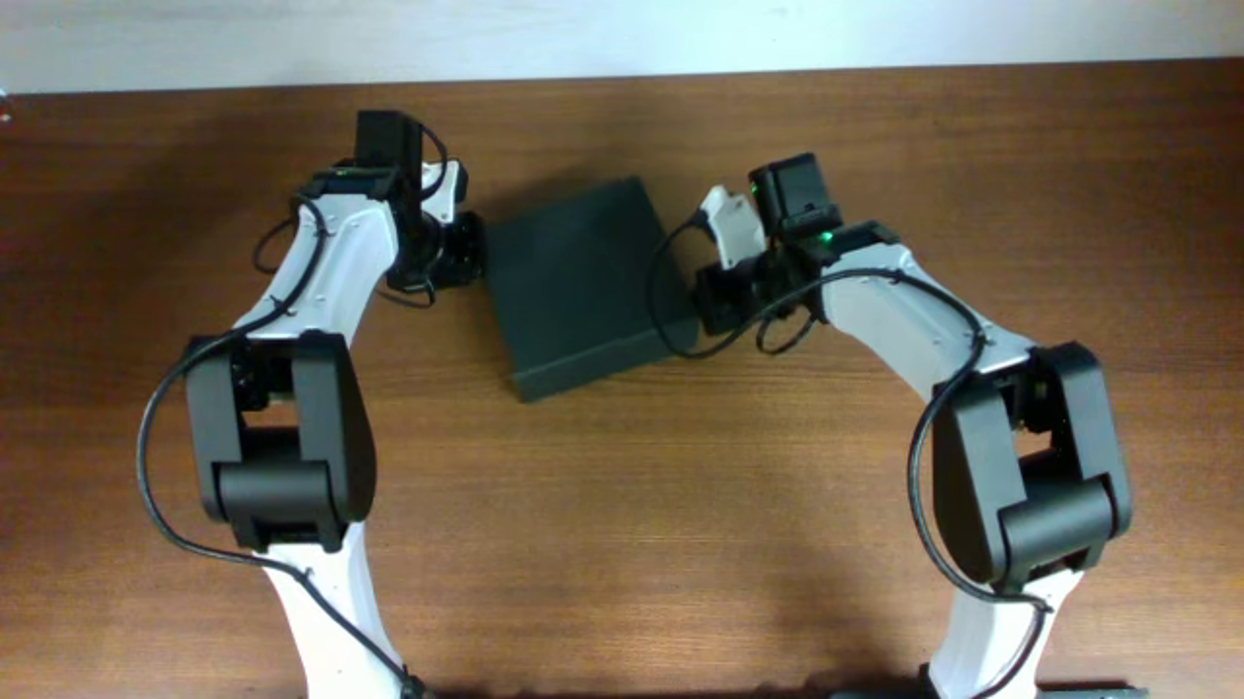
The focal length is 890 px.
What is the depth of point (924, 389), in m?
0.572
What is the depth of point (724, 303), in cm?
83.0
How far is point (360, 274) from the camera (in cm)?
62.8
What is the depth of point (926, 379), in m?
0.561
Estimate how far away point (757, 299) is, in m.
0.810
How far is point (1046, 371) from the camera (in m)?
0.523
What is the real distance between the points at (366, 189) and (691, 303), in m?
0.370
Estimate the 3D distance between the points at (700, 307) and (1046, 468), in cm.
45.1
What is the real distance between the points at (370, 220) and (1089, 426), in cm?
49.3
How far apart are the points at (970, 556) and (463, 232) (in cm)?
54.9
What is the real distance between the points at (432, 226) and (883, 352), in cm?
42.2
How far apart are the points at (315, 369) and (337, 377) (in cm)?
1.3
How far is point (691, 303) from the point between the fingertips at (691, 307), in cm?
1.0
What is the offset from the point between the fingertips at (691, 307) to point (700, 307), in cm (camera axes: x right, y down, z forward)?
0.9, 0.1, -1.2
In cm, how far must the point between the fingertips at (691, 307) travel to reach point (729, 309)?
10.5
